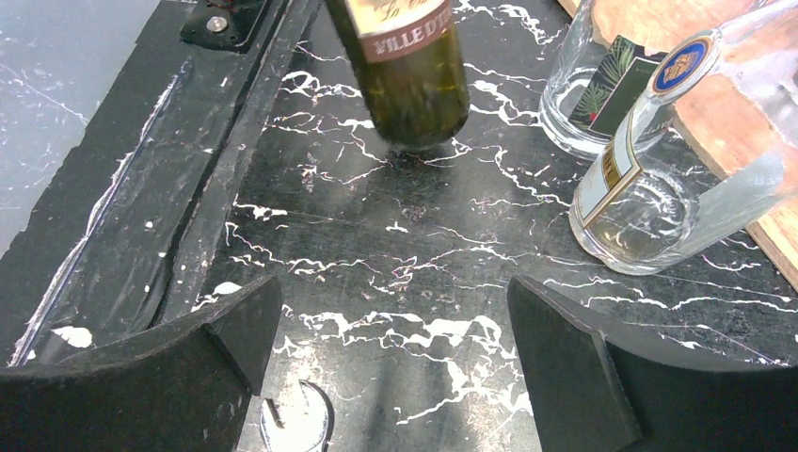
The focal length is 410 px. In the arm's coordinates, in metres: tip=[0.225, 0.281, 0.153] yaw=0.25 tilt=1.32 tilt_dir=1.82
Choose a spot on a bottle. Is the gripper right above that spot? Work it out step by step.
Bottle: at (397, 35)
Going straight down, the gripper lands at: (394, 347)
Error right in the image ~ 0.002 m
Error up in the image ~ 0.149 m
Image right, in the arm's axes = (cos(yaw), sin(yaw)) = (cos(0.25), sin(0.25)) = (0.969, 0.247)
Image up, in the arm's axes = (-sin(yaw), cos(yaw)) = (-0.247, 0.969)
Move = error right * image right + error up * image up = 0.002 * (0.969, 0.247) + 0.149 * (-0.247, 0.969) = (-0.035, 0.145) m
New position = tip + move = (0.225, 0.281) + (-0.035, 0.145) = (0.190, 0.426) m
Length of the move = sqrt((-0.035)**2 + 0.145**2) = 0.149 m
Lined up (within 0.02 m)? 0.149 >= 0.02, so no
